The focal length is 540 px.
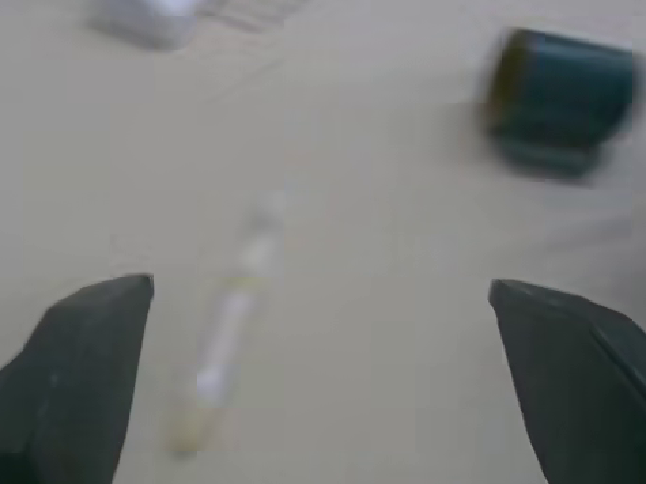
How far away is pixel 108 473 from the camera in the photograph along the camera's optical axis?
0.073 meters

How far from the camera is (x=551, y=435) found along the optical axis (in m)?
0.081

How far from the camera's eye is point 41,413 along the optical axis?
2.23 inches

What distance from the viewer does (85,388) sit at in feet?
0.216

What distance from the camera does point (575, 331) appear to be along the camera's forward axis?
7.7 cm

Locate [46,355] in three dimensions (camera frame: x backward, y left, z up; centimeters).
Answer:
(-6.4, 3.4, -1.4)

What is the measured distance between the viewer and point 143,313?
96 mm

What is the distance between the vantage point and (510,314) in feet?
0.318

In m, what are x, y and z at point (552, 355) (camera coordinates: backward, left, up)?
(-0.082, -0.034, -0.017)

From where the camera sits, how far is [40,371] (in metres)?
0.061

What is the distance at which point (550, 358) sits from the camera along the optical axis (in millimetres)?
83
